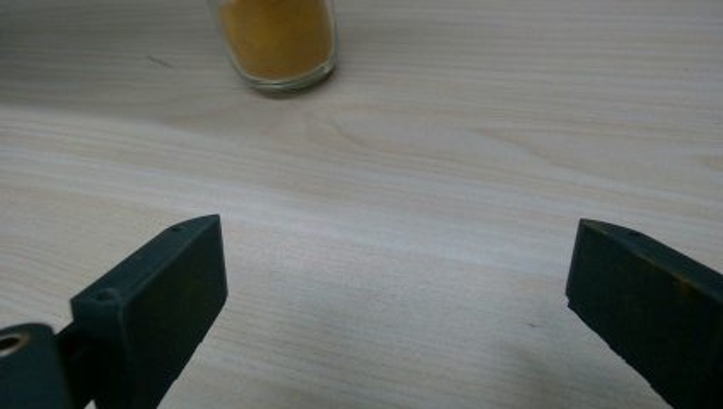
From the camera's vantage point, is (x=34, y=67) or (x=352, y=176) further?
(x=34, y=67)

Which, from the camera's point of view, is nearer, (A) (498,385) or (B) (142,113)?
(A) (498,385)

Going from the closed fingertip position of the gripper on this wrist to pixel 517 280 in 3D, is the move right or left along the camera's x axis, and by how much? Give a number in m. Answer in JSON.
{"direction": "right", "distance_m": 0.053}

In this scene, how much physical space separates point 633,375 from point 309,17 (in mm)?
209

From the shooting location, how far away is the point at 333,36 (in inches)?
8.70

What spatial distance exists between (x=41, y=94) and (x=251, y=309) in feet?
0.779

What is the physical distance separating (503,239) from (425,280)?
1.54 inches

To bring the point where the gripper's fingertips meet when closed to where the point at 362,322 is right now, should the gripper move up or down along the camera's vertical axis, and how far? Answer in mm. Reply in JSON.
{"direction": "down", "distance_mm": 39}

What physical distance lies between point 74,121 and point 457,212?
24.2 cm

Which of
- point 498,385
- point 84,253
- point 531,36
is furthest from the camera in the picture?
point 531,36

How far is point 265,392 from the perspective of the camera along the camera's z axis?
0.129 meters

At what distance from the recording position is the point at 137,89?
9.85 inches

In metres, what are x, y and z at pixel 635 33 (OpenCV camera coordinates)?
(0.178, -0.111, 0.238)

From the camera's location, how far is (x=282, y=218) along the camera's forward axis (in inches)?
6.89

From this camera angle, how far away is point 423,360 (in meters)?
0.131

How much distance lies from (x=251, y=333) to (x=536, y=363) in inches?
4.10

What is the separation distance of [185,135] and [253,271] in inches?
4.18

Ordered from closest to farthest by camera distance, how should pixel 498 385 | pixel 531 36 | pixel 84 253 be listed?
pixel 498 385 → pixel 84 253 → pixel 531 36

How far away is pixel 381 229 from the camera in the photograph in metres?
0.167

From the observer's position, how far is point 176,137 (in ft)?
0.707

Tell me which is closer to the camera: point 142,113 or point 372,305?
point 372,305

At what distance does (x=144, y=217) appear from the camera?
0.594 ft

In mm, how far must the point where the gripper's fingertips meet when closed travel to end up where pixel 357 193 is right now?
70

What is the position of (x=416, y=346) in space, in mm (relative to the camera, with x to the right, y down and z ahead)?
(20, 52, 134)

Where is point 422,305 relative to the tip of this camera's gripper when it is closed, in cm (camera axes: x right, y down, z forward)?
(1.5, 3.3, 3.1)

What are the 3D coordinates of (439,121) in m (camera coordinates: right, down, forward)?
(0.043, -0.046, 0.206)

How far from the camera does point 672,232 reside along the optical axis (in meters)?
0.152
